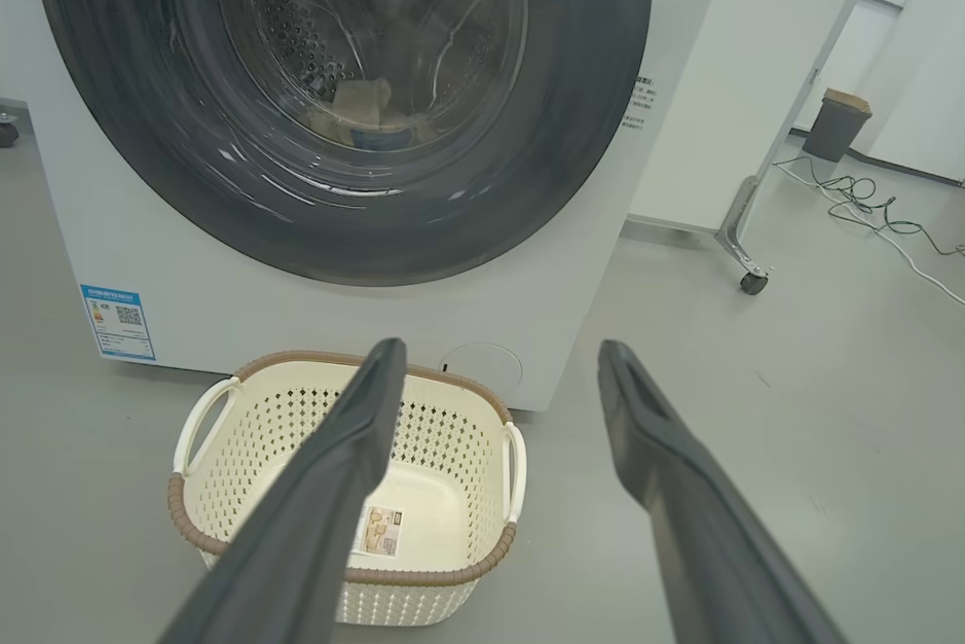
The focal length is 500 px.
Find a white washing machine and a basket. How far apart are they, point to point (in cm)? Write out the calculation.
White washing machine: pixel (350, 100), depth ≈ 49.4 cm
Basket: pixel (451, 491), depth ≈ 58.7 cm
Difference across the image ≈ 43.5 cm
Depth difference = 58.7 − 49.4 = 9.3 cm
Straight-line distance = √(difference across the image² + depth difference²) = √(43.5² + 9.3²) = 44.5 cm
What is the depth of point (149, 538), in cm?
48.5
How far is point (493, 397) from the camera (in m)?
0.536
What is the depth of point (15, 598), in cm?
41.5
